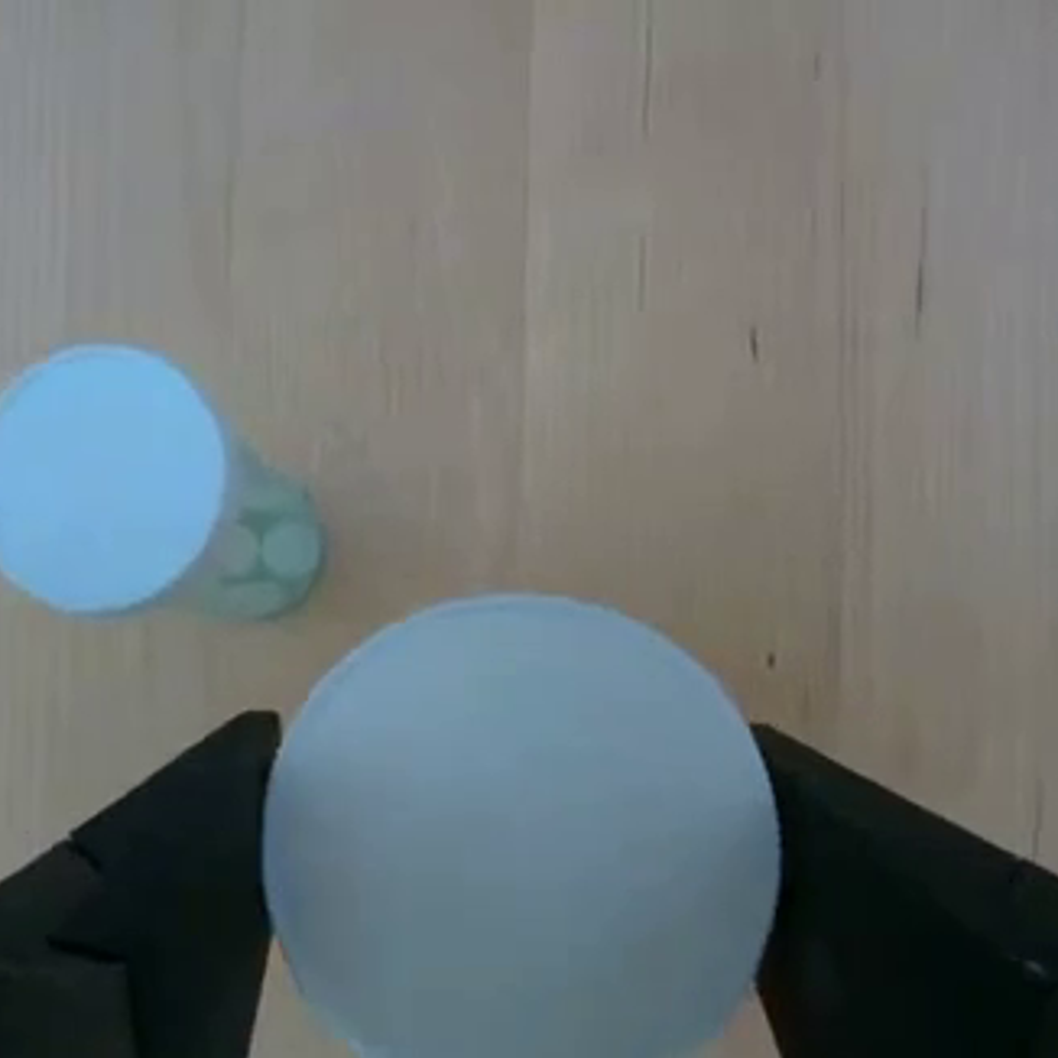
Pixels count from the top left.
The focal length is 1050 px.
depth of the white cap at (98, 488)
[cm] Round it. It's 10 cm away.
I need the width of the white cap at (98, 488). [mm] Somewhere near 26 mm.
